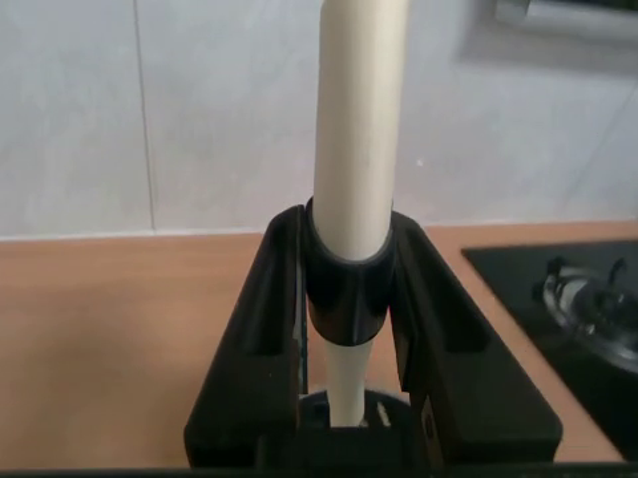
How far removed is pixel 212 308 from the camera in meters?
0.548

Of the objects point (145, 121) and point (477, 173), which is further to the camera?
point (477, 173)

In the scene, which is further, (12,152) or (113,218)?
(113,218)

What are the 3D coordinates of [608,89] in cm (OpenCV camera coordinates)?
(41.3, -21.4, 62.5)

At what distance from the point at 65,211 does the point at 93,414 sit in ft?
1.097

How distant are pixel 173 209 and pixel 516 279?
0.530 metres

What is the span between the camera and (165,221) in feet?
2.214

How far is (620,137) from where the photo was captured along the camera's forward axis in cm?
69.2

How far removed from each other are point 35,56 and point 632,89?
2.592 ft

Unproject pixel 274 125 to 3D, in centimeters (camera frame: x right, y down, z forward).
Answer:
(-6.4, -16.2, 62.2)

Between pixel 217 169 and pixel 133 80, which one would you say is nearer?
pixel 133 80

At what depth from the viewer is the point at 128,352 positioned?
47.4cm

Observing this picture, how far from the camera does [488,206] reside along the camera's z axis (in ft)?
2.449

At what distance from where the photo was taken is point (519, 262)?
683 mm

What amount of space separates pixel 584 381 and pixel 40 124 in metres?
0.734

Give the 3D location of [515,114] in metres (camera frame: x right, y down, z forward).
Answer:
(0.283, -0.179, 0.632)

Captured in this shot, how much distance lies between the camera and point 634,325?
575mm

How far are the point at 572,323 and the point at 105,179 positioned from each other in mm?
668

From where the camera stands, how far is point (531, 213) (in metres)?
0.774

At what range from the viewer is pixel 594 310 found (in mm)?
588

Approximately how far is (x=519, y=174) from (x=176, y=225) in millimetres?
553
